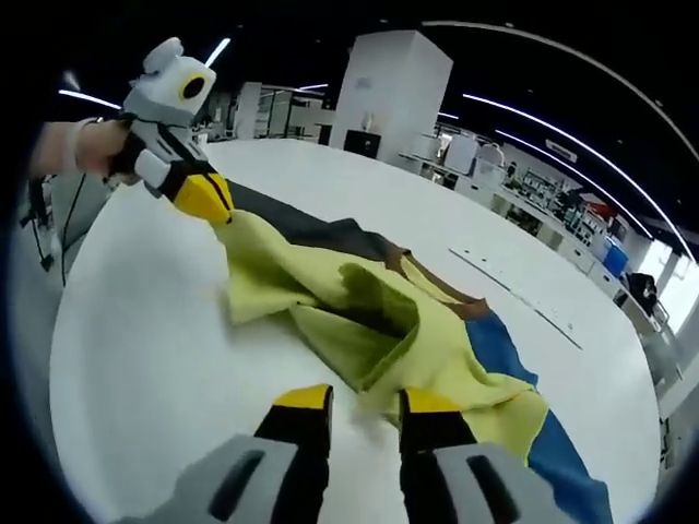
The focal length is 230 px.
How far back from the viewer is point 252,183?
42.7 cm

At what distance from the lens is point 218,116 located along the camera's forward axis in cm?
358.8

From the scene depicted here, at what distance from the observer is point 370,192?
526 millimetres

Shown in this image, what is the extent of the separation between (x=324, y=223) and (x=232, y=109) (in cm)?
602.0

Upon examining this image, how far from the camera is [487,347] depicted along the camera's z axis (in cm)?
18.8

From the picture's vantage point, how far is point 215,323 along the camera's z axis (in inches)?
5.88

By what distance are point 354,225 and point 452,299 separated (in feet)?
0.532

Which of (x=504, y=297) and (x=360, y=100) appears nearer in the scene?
(x=504, y=297)

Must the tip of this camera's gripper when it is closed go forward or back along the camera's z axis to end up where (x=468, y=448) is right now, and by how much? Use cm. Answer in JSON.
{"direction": "back", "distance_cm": 7.4}

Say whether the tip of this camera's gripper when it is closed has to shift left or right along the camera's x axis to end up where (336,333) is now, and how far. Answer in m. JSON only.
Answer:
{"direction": "left", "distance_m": 0.030}

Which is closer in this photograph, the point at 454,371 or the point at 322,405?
the point at 322,405

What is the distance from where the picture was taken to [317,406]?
0.280 ft

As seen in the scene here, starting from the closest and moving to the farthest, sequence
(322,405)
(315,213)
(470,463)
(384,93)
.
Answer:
(470,463) < (322,405) < (315,213) < (384,93)

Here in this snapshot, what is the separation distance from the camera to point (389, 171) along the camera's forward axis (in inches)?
33.94

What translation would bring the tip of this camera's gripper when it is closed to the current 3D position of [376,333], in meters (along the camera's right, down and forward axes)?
(-0.002, -0.018, 0.032)

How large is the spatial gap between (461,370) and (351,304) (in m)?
0.097

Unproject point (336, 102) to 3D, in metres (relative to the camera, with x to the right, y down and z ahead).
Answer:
(-0.368, -2.513, 2.512)

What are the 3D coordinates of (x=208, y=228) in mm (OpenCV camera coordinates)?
(-208, -70, 253)

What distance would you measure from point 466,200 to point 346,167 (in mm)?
480

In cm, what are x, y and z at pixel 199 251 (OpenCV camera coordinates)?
(-18.6, -3.3, 21.2)

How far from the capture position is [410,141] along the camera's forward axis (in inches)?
97.96

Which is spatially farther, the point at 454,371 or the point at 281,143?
the point at 281,143

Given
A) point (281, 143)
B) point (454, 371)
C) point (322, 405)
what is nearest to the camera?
point (322, 405)

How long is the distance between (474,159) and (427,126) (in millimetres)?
1143

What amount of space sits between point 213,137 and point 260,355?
599.5 centimetres

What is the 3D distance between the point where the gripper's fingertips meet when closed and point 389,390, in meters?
0.011

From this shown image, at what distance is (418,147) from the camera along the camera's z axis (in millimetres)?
2179
